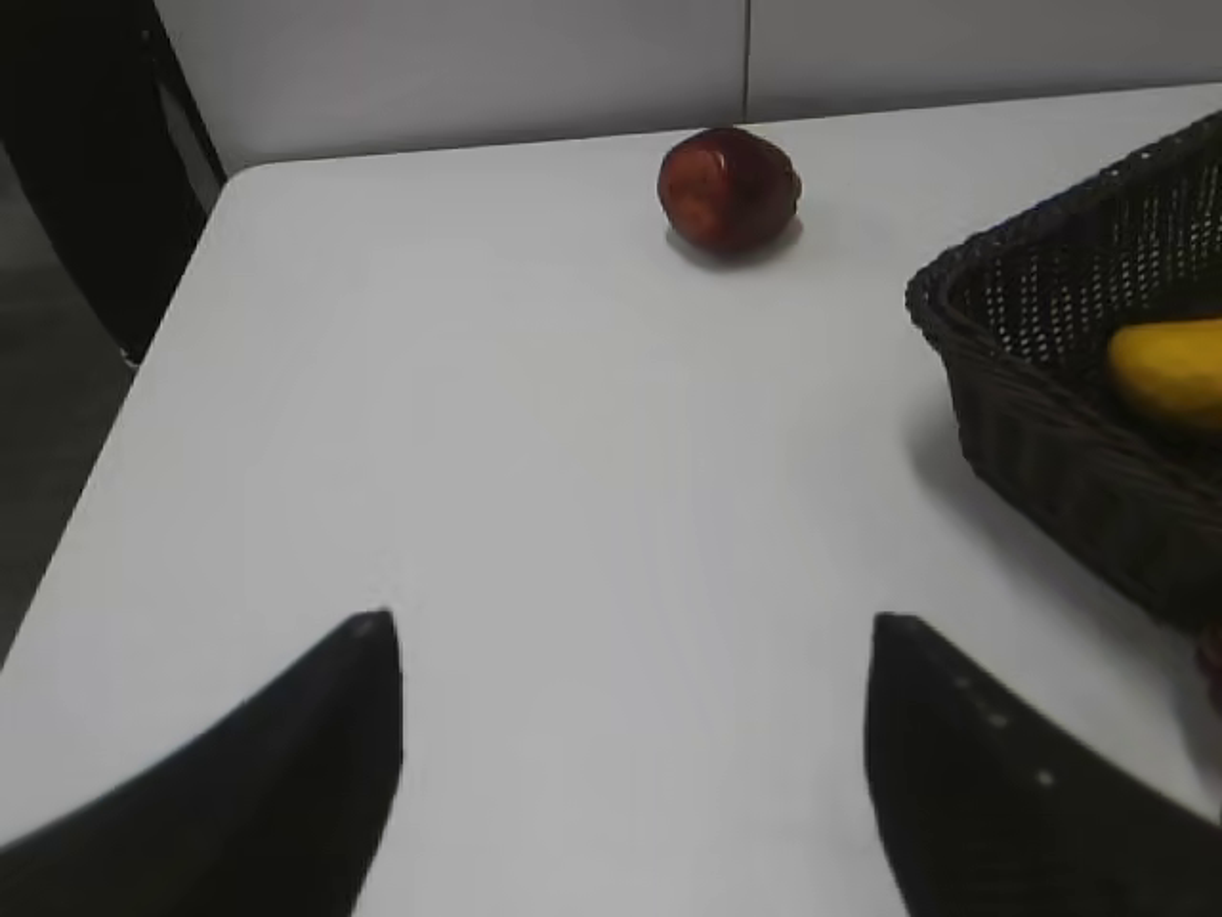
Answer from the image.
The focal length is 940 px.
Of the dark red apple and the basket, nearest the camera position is the basket.
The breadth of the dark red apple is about 8 cm.
